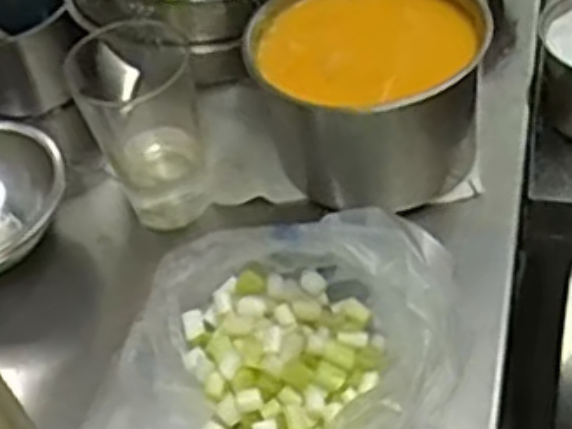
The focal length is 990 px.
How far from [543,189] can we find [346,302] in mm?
225

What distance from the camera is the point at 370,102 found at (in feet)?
2.347

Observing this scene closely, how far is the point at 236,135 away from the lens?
82.7 cm

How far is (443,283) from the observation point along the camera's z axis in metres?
0.579

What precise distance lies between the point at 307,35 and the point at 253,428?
1.008 feet

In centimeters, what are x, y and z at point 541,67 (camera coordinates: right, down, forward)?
(21.6, -12.5, 82.8)

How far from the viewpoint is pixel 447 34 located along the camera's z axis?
0.720 m

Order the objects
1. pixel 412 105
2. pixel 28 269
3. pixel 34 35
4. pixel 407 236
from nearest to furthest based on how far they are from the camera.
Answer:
pixel 407 236 < pixel 412 105 < pixel 28 269 < pixel 34 35

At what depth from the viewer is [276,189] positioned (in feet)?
2.526

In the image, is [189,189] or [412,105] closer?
[412,105]

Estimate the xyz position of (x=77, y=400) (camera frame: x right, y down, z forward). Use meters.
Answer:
(-0.146, 0.131, 0.709)

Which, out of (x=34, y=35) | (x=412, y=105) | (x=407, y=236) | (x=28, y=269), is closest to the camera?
(x=407, y=236)

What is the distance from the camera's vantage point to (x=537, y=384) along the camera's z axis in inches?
40.42

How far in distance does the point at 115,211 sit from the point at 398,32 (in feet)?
0.861

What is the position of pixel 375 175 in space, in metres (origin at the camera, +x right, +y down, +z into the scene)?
(0.069, -0.030, 0.756)

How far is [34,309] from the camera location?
757 millimetres

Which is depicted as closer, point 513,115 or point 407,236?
point 407,236

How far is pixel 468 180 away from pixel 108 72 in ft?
1.089

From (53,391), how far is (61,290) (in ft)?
0.283

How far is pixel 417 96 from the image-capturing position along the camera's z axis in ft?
2.304

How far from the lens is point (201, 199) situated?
31.00 inches

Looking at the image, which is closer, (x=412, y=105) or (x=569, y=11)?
(x=412, y=105)

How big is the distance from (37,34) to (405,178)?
1.124 feet
